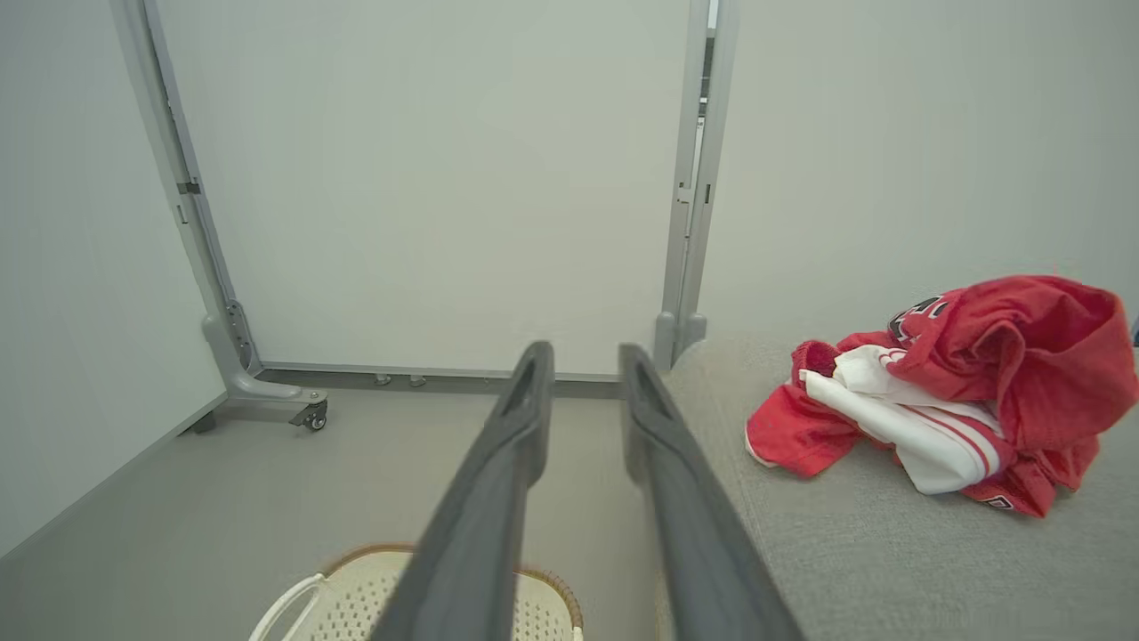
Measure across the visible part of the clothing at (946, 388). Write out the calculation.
Actual size ≈ 14.4 cm
Opposite edges: (929, 491), (964, 289)
Size in pixels = √((964 − 929)² + (491 − 289)²) = 205 px
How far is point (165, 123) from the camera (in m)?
0.773
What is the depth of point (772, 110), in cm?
75.4
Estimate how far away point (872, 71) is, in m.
0.714
